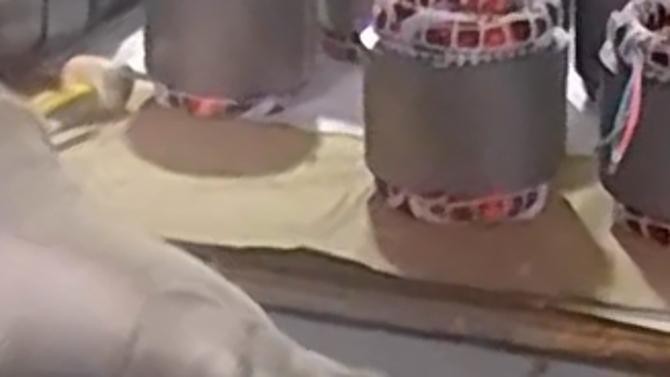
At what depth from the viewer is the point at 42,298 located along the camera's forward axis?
0.346m

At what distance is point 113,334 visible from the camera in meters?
0.337

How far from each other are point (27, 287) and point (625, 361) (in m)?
0.599

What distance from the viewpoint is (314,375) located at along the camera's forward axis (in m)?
0.335

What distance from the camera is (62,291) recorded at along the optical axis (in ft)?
1.133

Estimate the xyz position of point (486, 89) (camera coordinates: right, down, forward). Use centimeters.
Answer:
(12.0, -7.8, 104.3)

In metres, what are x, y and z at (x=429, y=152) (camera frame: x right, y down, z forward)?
(0.073, -0.028, 1.027)

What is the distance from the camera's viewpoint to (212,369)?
0.335 metres

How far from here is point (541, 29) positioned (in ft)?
3.229

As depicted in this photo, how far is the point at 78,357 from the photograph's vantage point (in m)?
0.339

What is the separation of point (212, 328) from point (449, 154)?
705mm

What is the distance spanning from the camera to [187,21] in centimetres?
128.3

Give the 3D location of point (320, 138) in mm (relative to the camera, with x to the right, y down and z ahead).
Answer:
(-13, -46, 1222)

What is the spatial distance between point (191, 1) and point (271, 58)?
0.094m

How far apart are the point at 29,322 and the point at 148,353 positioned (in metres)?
0.033

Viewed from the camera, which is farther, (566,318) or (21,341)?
(566,318)

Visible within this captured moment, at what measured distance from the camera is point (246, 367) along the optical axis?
337 millimetres

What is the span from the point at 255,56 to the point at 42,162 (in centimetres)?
92.1

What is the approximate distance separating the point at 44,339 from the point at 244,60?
95.7 cm

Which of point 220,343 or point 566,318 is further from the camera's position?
point 566,318
